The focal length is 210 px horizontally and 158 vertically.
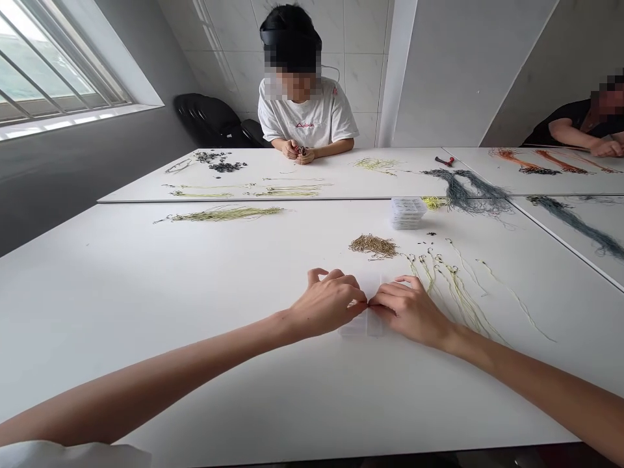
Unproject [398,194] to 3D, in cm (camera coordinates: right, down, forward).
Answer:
(26.6, -16.3, 58.7)

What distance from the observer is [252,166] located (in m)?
0.87

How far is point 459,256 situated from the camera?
38.2 cm

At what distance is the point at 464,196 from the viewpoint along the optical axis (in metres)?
0.55

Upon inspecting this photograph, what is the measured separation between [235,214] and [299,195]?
18.4 cm

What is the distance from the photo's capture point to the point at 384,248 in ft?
1.40

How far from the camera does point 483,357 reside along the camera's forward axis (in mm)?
203

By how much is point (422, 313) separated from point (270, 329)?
18.6cm

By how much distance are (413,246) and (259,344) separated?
356 mm

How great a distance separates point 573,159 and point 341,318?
4.392ft

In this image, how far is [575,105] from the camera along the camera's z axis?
2.600 ft

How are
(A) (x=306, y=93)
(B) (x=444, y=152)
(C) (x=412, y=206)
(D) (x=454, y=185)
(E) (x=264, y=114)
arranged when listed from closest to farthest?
1. (C) (x=412, y=206)
2. (D) (x=454, y=185)
3. (A) (x=306, y=93)
4. (B) (x=444, y=152)
5. (E) (x=264, y=114)

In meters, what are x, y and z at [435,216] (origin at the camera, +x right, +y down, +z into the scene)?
(0.335, -0.063, 0.499)

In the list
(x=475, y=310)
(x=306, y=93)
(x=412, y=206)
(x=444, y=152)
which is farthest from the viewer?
(x=444, y=152)

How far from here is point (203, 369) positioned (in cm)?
24.3

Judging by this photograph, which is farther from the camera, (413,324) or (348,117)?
(348,117)

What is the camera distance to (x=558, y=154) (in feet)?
2.42

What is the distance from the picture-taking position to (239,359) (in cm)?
24.2

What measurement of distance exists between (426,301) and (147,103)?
1.72 m

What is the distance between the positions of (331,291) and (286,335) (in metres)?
0.08

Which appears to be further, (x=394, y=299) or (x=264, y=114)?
(x=264, y=114)

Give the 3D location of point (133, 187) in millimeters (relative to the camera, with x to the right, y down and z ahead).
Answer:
(-548, -197, 786)

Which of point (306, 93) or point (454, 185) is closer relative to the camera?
point (454, 185)
